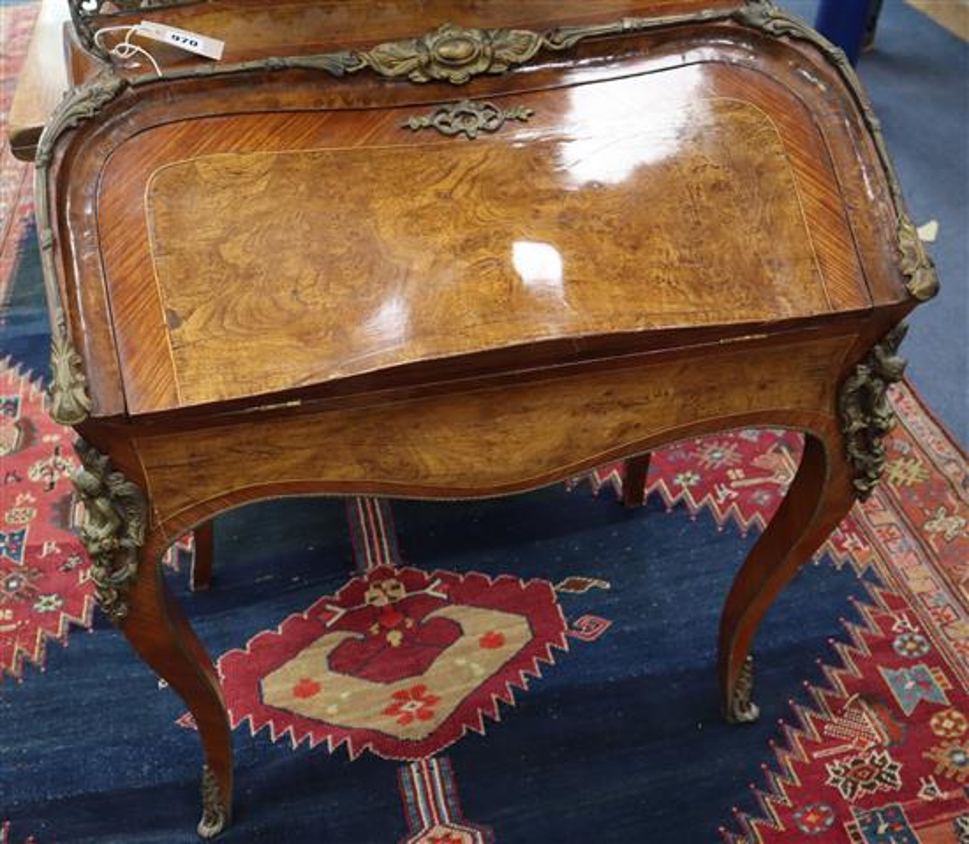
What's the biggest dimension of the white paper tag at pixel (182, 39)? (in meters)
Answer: 0.09 m
